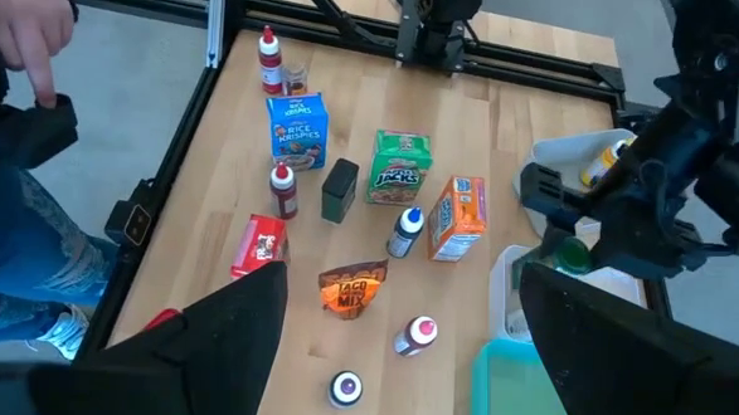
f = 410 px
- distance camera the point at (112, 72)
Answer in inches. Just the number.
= 67.2
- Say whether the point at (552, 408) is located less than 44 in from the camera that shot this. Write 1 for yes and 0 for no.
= 1
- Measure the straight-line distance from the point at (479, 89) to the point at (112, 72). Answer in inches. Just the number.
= 64.2
